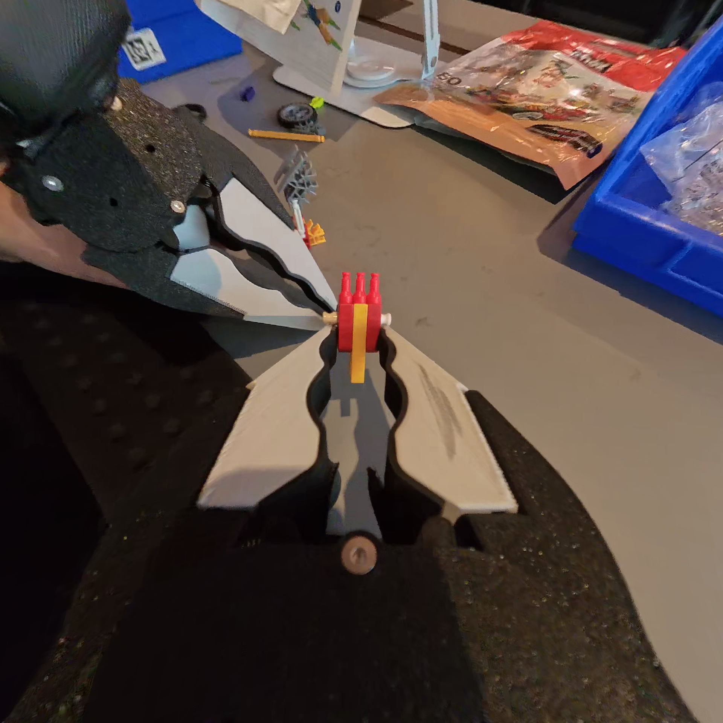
Distance from the yellow rod located at (285, 136) to the small black wheel located at (296, 114)?
0.045m
please estimate depth for the small black wheel located at (296, 114)
0.354m
depth from camera for the yellow rod located at (285, 136)
0.335m
quick check: the surface at (607, 440) or the surface at (21, 35) closer to cam?
the surface at (21, 35)
In this picture, how far from the camera is the surface at (245, 196)?
0.166m
Say the depth of the surface at (315, 508).
0.159m
Is it the surface at (383, 432) or the surface at (327, 5) that's farther from the camera?
the surface at (327, 5)
the camera and the surface at (694, 370) more than 0.4m apart?
no
